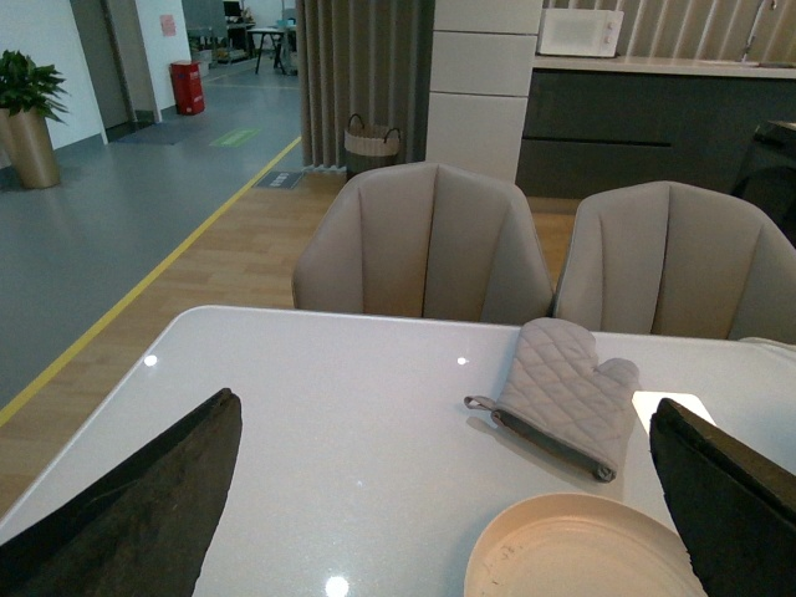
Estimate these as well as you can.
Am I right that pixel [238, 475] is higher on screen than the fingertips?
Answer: No.
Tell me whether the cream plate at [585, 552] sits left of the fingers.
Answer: No.
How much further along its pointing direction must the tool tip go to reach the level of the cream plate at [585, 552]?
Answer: About 189 mm.
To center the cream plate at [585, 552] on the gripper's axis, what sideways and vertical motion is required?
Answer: Right by 157 mm, then down by 338 mm.
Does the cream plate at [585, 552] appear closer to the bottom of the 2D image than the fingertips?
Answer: Yes.
